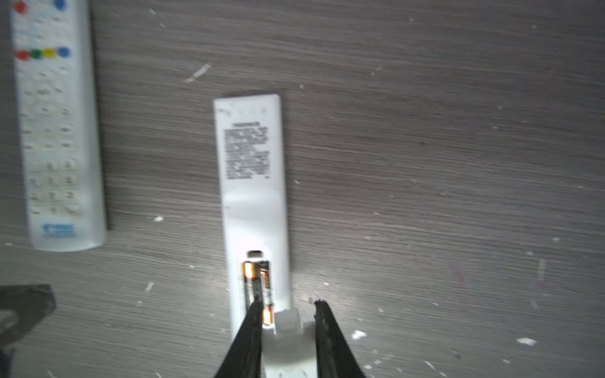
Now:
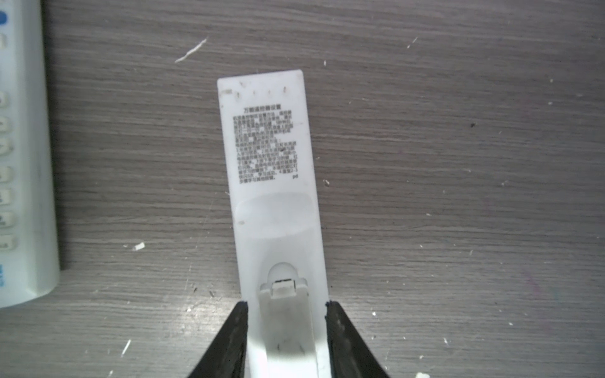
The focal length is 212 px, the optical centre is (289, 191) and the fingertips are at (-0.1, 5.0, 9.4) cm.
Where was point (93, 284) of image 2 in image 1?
[127, 242]
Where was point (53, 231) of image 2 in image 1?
[102, 204]
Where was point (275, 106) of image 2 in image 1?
[255, 123]
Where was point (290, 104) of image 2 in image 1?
[266, 122]
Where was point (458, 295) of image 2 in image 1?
[394, 277]
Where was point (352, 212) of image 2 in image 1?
[315, 206]
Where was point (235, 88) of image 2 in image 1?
[226, 107]
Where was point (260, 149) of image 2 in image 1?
[242, 155]
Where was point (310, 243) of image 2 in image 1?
[277, 228]
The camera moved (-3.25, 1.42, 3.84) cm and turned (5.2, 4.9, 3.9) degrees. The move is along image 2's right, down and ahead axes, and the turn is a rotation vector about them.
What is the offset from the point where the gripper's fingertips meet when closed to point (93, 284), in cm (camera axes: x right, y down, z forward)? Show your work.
Same point in image 1: (127, 242)
Lens distortion: small
With the camera's turn undone = (127, 242) rotated by (-5.2, -4.9, -3.9) degrees = (96, 280)
Disparity in y = 280 - 284 = -4 px, too small to triangulate
Depth by eye ≈ 12.8 cm
Right of the camera ≈ -11.8 cm
Down from the camera ≈ 5.3 cm
From the fingertips = (right, down, depth) - fingertips = (-11.8, 5.3, 12.8) - (-0.1, 5.0, 9.4) = (-11.7, 0.3, 3.4) cm
If I closed now, would that point be between the fingertips? no
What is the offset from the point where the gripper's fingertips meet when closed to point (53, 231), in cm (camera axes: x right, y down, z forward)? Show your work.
Same point in image 1: (102, 204)
Lens distortion: small
With the camera's turn undone = (102, 204) rotated by (-5.2, -4.9, -3.9) degrees = (66, 240)
Disparity in x = 66 - 53 = 13 px
Pixels from centre = 66 - 289 = -223 px
Depth = (focal length * move right - pixels from centre * move ahead) / disparity = (212 * (-3.25) - (-223) * 3.84) / 13 = (-689 - (-856.32)) / 13 = 167.32 / 13 = 12.9 cm
Right of the camera = (x - centre x) * depth / focal length = (53 - 289) * 12.9 / 212 = -14.4 cm
Down from the camera = (y - centre y) * depth / focal length = (231 - 191) * 12.9 / 212 = 2.4 cm
From the fingertips = (right, down, depth) - fingertips = (-14.4, 2.4, 12.9) - (-0.1, 5.0, 9.4) = (-14.3, -2.6, 3.5) cm
If I closed now, would that point be between the fingertips? no
